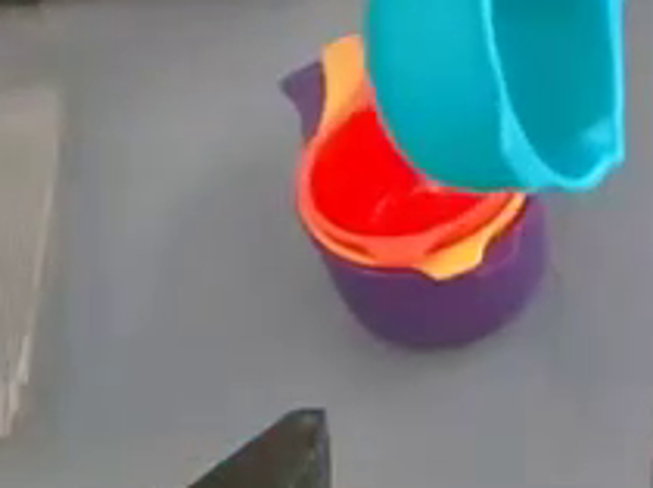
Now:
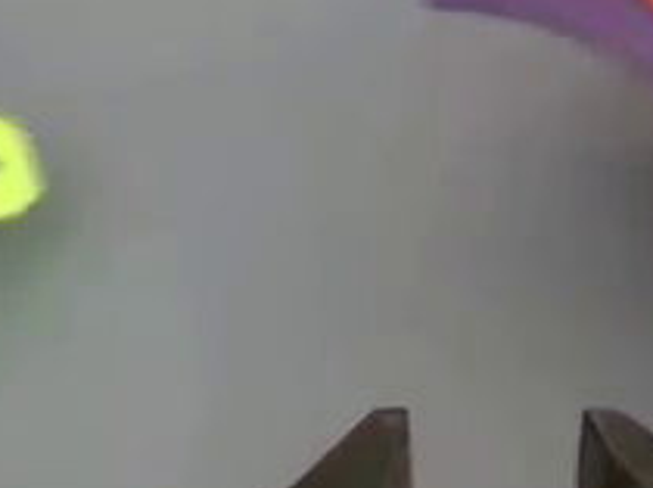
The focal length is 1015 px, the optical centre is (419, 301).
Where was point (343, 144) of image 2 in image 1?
out of view
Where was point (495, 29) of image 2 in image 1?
out of view
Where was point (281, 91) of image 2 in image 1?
out of view
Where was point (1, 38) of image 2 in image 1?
out of view
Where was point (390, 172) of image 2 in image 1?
out of view
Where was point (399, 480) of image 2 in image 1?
on the gripper
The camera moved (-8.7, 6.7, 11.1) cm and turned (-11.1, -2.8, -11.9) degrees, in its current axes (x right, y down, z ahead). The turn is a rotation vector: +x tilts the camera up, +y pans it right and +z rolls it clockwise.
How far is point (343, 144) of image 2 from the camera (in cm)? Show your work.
In image 1: out of view, so can't triangulate
Depth: about 22.0 cm
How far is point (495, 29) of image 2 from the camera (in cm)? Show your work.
In image 1: out of view, so can't triangulate
Depth: about 23.0 cm
